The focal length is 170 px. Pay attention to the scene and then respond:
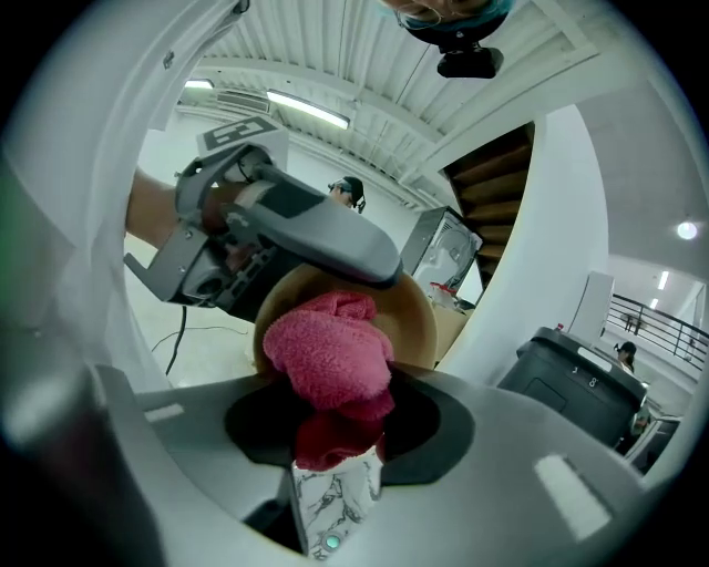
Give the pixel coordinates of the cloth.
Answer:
(329,352)

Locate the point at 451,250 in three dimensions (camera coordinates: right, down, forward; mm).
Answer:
(930, -272, 1447)

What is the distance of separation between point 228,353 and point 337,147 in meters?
3.714

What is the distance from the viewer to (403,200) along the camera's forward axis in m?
3.232

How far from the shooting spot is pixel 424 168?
1.916m

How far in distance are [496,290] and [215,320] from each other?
2.145 m

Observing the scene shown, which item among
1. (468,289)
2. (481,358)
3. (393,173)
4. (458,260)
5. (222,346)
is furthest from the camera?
(393,173)

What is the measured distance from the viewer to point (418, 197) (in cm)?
285.7

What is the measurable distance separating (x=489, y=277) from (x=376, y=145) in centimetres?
279.9

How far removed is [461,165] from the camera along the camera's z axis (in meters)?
1.650

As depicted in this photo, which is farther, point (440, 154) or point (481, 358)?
point (440, 154)

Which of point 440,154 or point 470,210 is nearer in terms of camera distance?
point 440,154

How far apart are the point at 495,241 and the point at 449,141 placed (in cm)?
140.7

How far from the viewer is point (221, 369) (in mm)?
1101

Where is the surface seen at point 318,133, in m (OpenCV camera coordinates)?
(-0.670, -2.829, 2.607)

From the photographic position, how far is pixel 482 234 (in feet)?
6.320

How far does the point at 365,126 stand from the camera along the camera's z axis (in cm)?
195.1

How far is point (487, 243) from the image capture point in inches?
77.44
